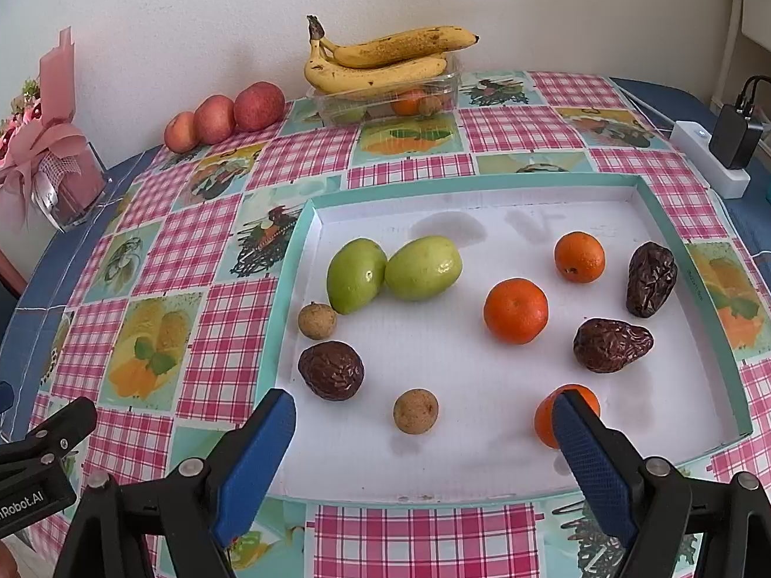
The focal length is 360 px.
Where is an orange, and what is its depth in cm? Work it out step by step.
Location: (515, 304)
Edges: (493, 288), (539, 334)
Size in pixels = sqrt((539 - 493)^2 + (334 - 288)^2) = 65 px
True size: about 3.8 cm
Depth = focal length * true size / size in pixels = 360 * 3.8 / 65 = 21.0 cm
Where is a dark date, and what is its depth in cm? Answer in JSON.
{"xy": [651, 270], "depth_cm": 20.6}
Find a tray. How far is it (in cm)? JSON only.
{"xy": [678, 402], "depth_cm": 18.0}
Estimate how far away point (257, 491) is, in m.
0.08
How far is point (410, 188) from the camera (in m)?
0.28
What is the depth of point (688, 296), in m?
0.21
